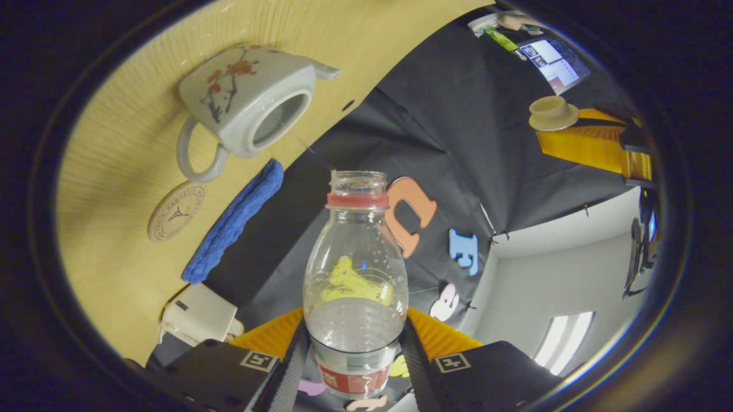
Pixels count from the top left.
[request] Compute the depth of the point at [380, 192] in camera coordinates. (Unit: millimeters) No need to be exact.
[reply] ~106mm
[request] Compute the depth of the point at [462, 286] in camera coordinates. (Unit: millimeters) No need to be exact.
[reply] ~1100mm
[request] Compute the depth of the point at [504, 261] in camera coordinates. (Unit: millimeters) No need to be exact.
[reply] ~2227mm
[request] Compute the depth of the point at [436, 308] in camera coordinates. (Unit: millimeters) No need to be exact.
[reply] ~925mm
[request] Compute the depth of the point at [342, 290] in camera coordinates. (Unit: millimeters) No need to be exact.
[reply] ~95mm
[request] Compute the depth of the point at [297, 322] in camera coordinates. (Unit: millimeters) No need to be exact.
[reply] ~104mm
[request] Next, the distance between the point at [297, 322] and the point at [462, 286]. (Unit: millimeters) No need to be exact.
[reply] ~1291mm
